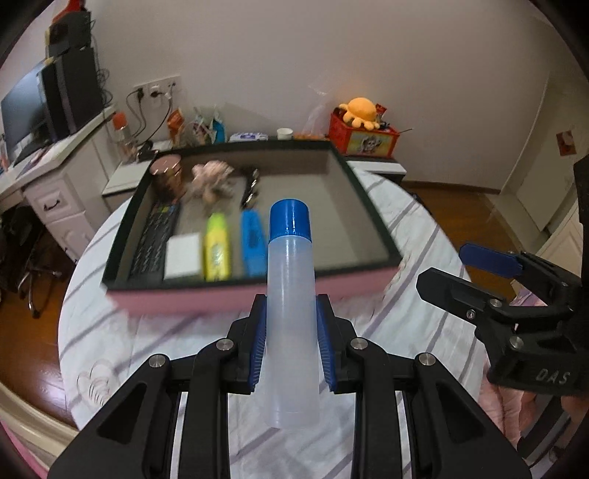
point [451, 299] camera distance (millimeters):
88
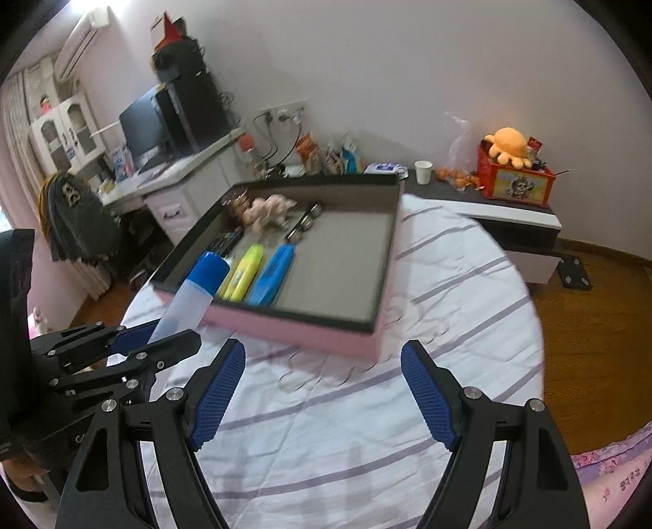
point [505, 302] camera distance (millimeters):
206
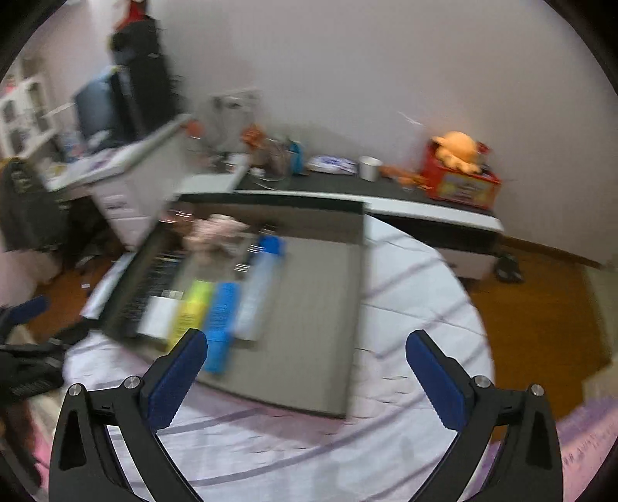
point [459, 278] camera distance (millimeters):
1057
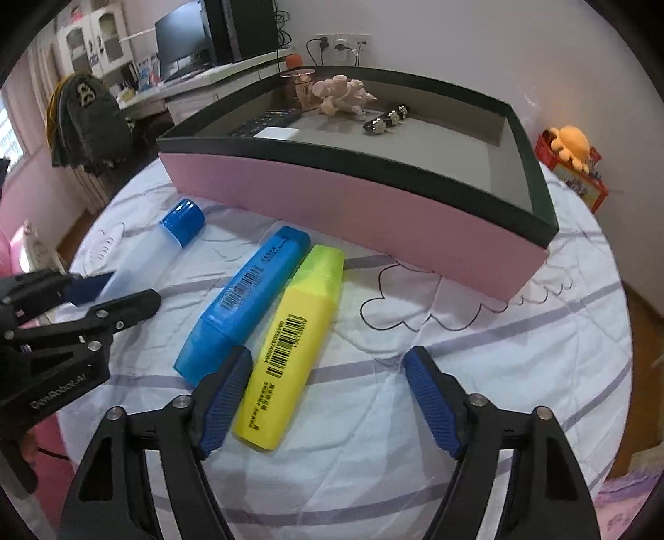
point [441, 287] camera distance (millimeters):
130
